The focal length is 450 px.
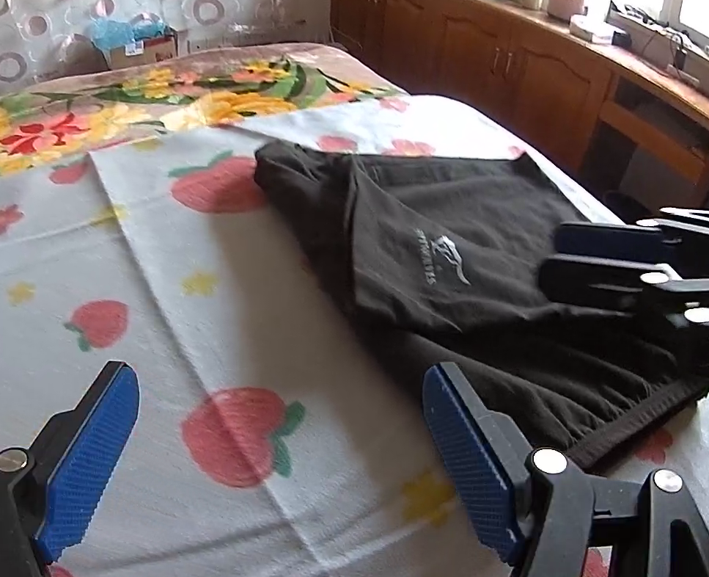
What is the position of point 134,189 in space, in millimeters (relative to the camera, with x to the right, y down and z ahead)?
(-152, -68, 284)

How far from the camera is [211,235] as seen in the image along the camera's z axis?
263 millimetres

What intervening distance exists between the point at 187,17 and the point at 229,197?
1831 mm

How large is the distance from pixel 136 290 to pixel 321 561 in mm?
166

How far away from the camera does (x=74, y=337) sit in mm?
197

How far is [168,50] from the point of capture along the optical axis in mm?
1509

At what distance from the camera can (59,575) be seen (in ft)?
0.39

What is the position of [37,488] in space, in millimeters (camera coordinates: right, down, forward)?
(-52, 36, 58)

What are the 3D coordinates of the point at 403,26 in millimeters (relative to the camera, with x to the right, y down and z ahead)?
(241, -1071, 1650)

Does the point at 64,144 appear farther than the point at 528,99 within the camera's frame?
No

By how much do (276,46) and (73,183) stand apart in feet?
4.25

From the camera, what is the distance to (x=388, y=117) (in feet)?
1.34

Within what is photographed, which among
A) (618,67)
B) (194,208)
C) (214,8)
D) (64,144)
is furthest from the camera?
(214,8)

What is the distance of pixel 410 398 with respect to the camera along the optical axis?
0.673ft

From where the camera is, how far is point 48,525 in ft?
0.18

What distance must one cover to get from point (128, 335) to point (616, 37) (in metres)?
1.68

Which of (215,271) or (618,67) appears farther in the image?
(618,67)

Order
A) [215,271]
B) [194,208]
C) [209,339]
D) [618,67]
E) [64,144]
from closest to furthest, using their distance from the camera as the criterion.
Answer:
[209,339] → [215,271] → [194,208] → [64,144] → [618,67]

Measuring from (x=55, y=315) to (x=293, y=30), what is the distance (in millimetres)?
2120

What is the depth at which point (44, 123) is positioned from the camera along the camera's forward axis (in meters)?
0.84

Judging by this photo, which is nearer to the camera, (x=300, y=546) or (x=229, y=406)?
(x=300, y=546)

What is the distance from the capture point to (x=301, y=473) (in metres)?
0.17

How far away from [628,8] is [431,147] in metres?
1.58
